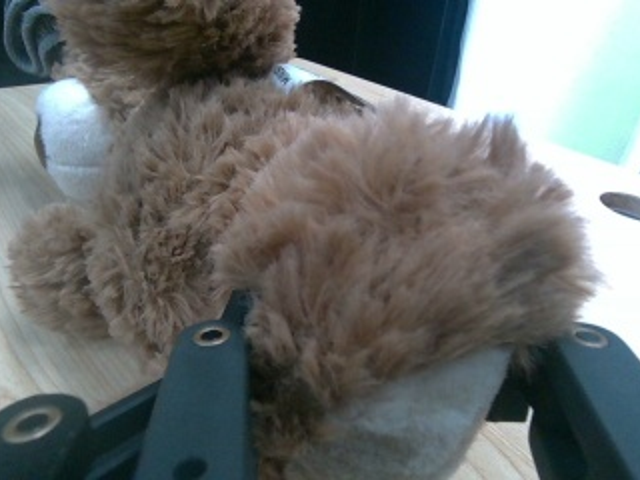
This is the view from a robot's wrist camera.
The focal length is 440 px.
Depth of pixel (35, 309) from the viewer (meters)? about 0.193 meters
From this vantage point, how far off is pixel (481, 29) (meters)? about 1.538 meters
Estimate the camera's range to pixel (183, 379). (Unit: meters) about 0.063 meters
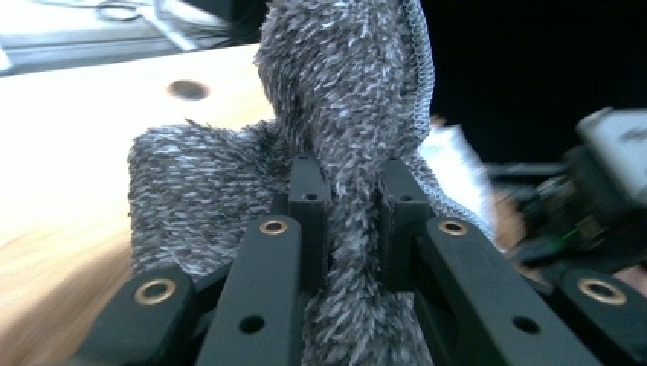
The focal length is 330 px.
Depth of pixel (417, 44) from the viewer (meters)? about 0.124 meters
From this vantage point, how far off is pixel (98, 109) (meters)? about 0.355 meters
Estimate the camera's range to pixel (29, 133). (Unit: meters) about 0.307 meters
